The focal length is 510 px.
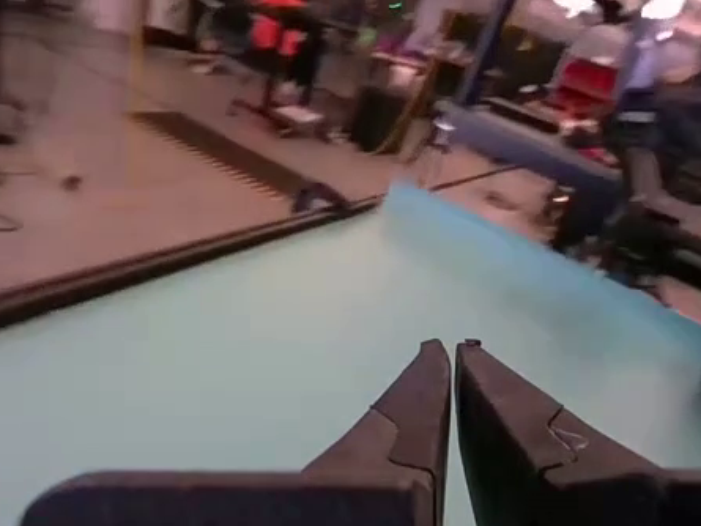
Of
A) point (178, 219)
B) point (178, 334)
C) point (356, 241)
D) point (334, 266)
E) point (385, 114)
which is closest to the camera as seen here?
point (178, 334)

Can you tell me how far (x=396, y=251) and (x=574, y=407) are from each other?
0.967 feet

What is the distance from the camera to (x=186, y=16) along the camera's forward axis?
492.0 centimetres

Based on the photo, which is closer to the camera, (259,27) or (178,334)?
(178,334)

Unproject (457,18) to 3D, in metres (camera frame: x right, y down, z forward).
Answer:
(0.940, -2.135, 4.406)

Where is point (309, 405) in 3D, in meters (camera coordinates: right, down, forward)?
(-0.028, 0.102, 0.368)

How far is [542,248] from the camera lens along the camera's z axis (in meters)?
0.735

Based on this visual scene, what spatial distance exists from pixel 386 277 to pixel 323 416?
247 millimetres

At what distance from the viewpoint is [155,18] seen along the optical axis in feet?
16.027

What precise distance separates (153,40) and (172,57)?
34.4cm

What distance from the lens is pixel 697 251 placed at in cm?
96.7

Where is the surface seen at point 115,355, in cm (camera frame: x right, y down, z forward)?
(-16.0, 6.4, 36.8)

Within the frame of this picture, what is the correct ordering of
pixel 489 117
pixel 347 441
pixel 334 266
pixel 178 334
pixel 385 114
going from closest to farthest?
pixel 347 441, pixel 178 334, pixel 334 266, pixel 489 117, pixel 385 114

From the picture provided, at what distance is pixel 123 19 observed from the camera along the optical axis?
484.3 cm

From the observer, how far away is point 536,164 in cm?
101.9

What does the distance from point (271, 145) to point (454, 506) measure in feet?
12.783

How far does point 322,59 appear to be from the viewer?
4697 mm

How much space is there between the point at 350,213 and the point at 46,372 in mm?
450

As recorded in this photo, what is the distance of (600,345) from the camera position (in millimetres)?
568

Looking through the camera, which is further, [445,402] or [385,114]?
[385,114]

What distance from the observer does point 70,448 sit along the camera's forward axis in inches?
11.61

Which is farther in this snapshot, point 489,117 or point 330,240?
point 489,117

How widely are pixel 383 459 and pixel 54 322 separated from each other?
0.387 meters
